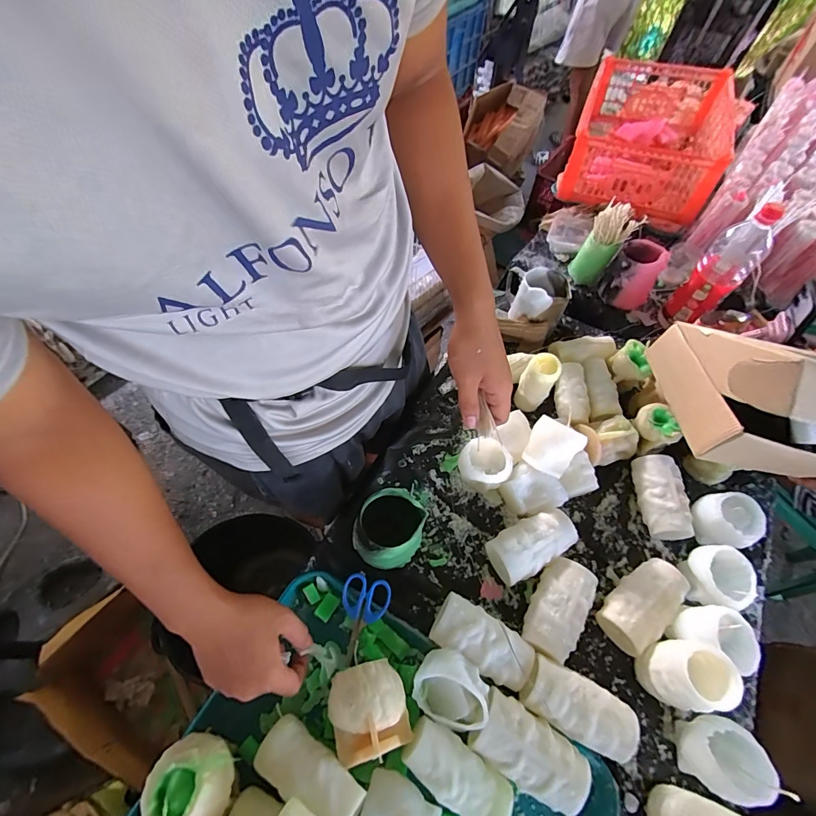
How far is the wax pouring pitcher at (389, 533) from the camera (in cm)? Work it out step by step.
Edges: (388, 487), (388, 570)
True size ≈ 11.1 cm
Apparent size = 570 - 487 = 83 px
Focal length ≈ 400 px
Depth = focal length * true size / apparent size = 400 * 11.1 / 83 = 53.5 cm
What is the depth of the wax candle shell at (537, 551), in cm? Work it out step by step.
Edges: (493, 569), (571, 520)
True size ≈ 13.0 cm
Apparent size = sqrt((571 - 493)^2 + (569 - 520)^2) = 92 px
Depth = focal length * true size / apparent size = 400 * 13.0 / 92 = 56.5 cm
